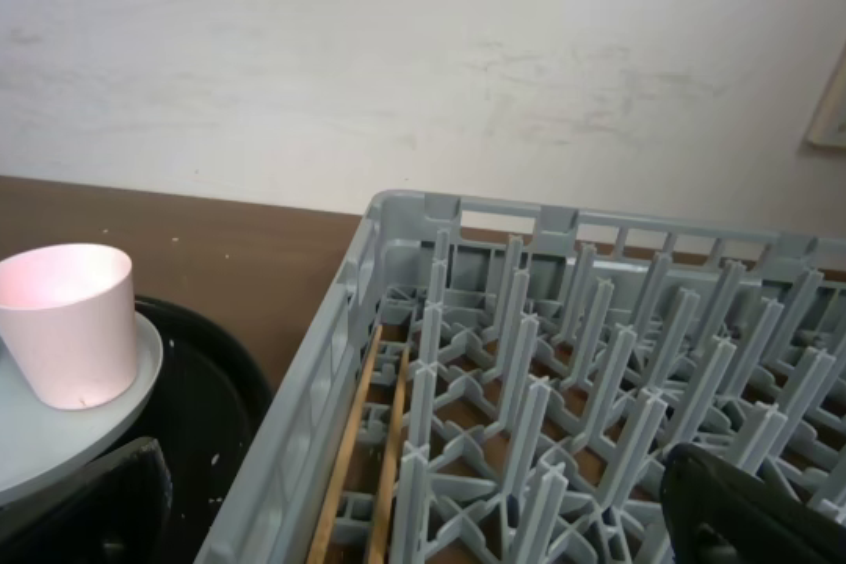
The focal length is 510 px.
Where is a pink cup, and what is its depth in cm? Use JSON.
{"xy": [60, 320], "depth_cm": 26.9}
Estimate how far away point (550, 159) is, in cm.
57.3
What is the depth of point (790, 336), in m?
0.39
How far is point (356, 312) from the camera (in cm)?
31.4
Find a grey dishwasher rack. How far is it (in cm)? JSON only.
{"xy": [618, 361], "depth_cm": 29.0}
